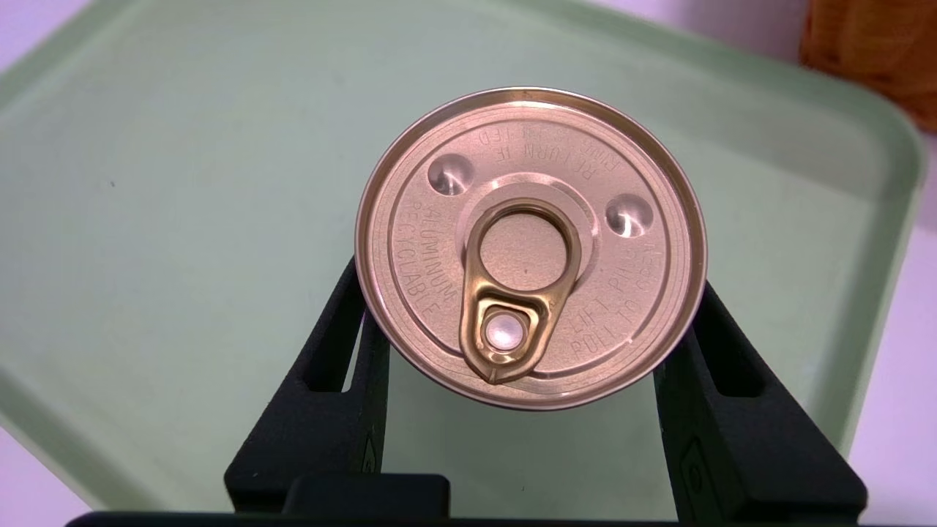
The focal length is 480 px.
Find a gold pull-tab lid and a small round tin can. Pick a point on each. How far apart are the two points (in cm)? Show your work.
Gold pull-tab lid: pixel (509, 315), depth: about 8.8 cm
Small round tin can: pixel (531, 233), depth: about 9.4 cm
Difference in the image plane: about 1.6 cm
Depth difference = 9.4 - 8.8 = 0.6 cm
Distance = sqrt(difference in the image plane^2 + depth difference^2) = sqrt(1.6^2 + 0.6^2) = 1.7 cm
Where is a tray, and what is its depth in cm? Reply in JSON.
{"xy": [203, 116], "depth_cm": 22.3}
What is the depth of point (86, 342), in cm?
17.9
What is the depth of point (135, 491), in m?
0.155
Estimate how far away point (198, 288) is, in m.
0.185
